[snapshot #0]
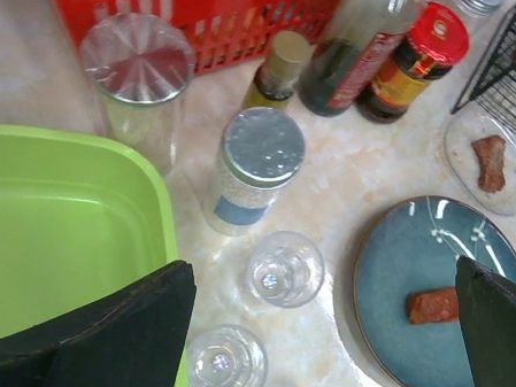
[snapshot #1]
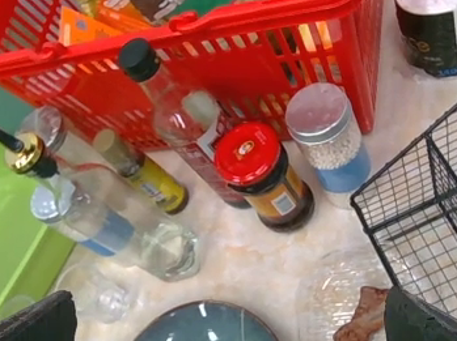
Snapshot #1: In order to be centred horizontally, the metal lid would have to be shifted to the left.
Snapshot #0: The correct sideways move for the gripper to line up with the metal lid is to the left.
